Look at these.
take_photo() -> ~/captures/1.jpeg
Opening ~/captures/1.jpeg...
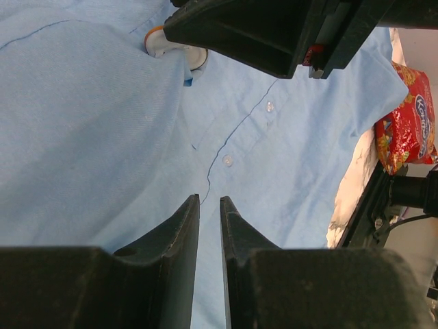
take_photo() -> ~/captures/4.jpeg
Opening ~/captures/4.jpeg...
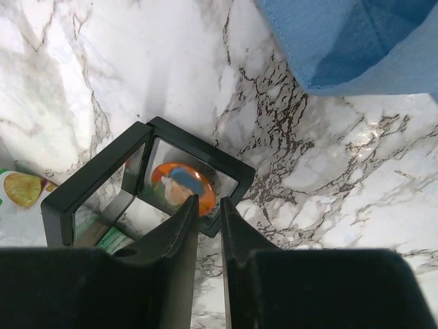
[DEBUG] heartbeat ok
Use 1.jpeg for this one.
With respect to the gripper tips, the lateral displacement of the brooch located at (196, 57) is 1.0 cm left.
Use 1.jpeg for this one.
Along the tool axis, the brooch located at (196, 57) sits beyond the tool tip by 9.5 cm.
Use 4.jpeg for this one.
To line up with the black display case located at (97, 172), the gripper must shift left.
